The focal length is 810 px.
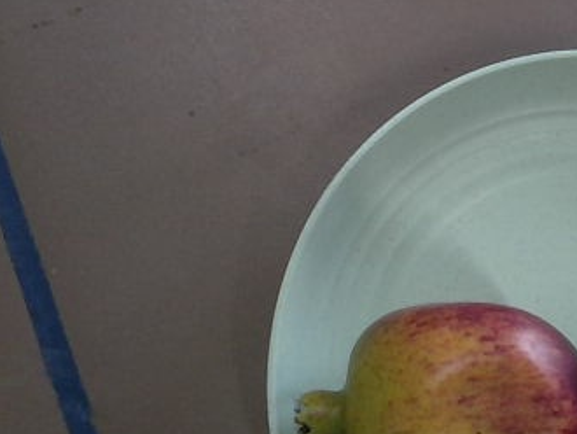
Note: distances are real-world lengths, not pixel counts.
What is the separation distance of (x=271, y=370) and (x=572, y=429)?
0.095 metres

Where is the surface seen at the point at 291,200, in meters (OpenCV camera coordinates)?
(0.001, -0.006, 0.306)

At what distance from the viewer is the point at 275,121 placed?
1.020 feet

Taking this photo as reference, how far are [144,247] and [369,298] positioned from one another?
0.281 feet

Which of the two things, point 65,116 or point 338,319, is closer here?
point 338,319

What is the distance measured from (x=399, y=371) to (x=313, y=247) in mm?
63

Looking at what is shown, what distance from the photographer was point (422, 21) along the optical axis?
0.315m

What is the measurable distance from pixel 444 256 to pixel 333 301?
1.79 inches

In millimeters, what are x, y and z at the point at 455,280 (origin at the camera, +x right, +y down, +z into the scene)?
(61, 23, 293)

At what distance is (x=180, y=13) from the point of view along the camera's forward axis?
32.0 cm

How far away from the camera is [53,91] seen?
31.7 centimetres

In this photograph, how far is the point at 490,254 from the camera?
0.965 ft

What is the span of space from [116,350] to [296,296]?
0.073m

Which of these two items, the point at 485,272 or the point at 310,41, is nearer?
the point at 485,272

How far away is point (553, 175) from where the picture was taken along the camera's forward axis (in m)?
0.296

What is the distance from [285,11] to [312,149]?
5.8cm

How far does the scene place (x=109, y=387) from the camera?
0.978 feet

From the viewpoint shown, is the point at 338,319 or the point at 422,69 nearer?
the point at 338,319

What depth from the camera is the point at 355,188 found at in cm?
28.1

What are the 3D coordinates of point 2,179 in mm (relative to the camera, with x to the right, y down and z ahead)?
(-108, -15, 312)

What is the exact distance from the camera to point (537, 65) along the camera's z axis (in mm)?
284
